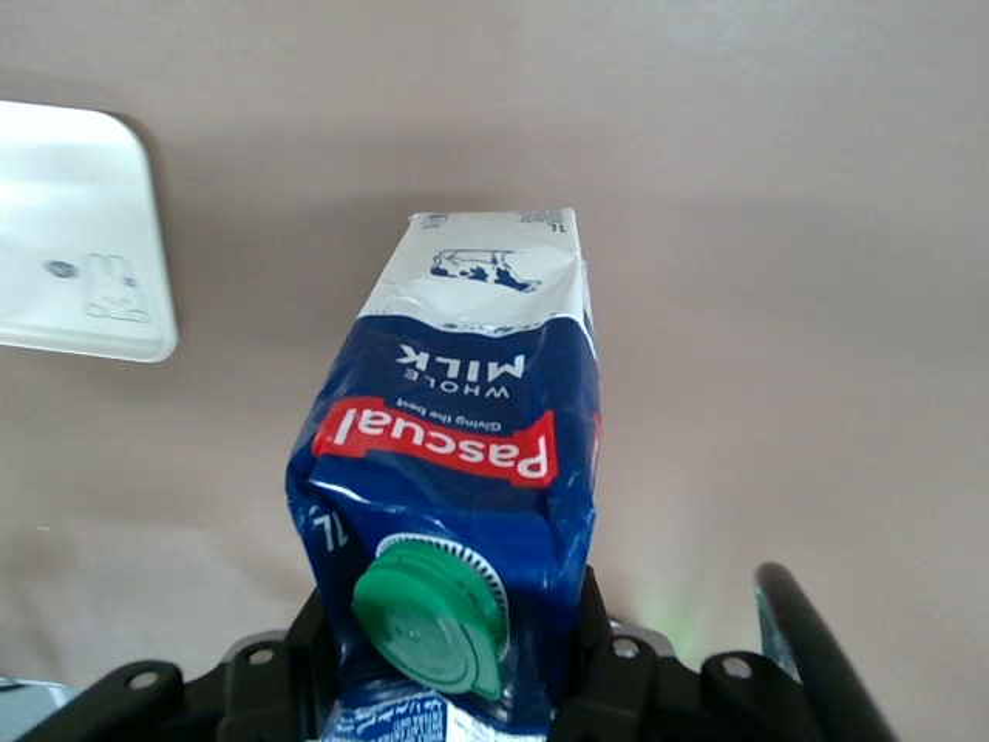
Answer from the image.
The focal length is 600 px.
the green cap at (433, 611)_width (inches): 1.2
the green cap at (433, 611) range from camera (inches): 4.3
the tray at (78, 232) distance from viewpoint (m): 0.514
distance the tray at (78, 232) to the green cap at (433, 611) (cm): 56.3
